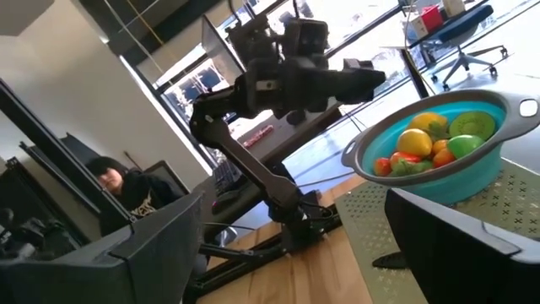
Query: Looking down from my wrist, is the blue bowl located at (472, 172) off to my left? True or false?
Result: False
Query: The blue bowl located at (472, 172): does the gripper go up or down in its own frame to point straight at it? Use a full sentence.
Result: In the end effector's frame, the vertical direction toward the blue bowl located at (472, 172) is down.
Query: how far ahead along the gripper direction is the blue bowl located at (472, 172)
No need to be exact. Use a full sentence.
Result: Counting only the direction the gripper points, the blue bowl located at (472, 172) is ahead of the jaw tips by 0.18 m.
